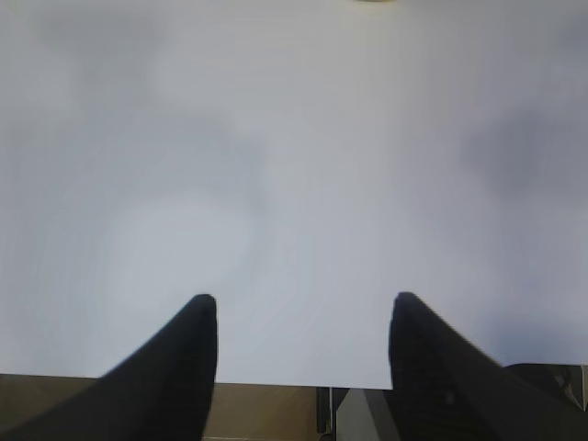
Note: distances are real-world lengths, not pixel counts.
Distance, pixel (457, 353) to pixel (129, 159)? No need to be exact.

~34 centimetres

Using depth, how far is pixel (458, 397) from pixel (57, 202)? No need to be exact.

~38 centimetres

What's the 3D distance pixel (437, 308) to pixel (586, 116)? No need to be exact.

~19 centimetres

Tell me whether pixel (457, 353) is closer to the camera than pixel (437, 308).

yes

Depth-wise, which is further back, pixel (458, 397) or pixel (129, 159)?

pixel (129, 159)

